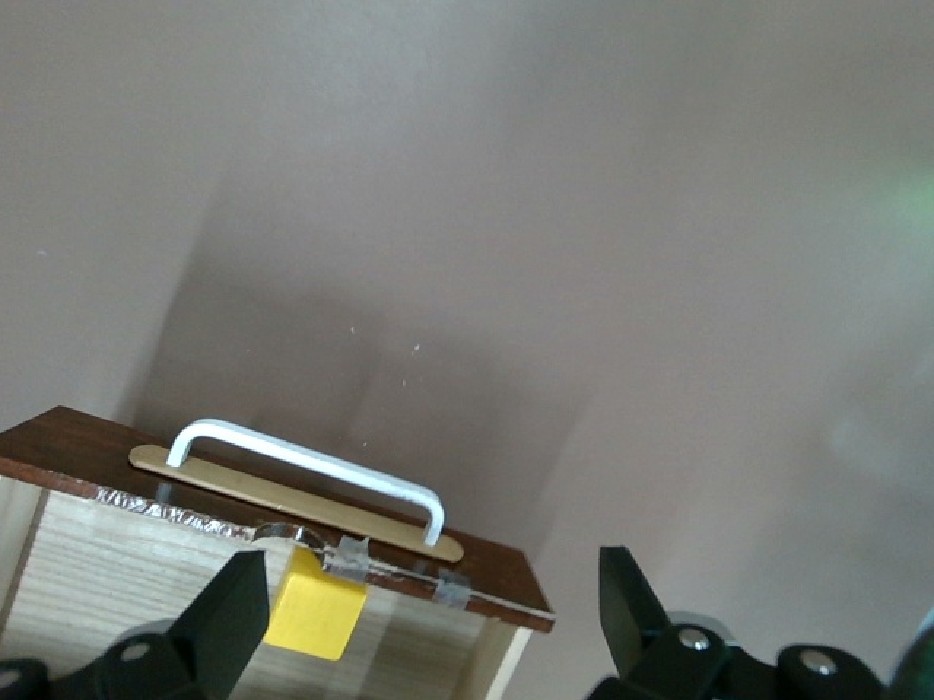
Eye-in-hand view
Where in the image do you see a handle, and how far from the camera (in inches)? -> [313, 460], 13 inches
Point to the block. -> [315, 613]
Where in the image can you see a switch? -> I don't see the switch anywhere in the frame.
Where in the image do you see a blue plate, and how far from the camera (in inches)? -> I can't tell, because I don't see any blue plate.
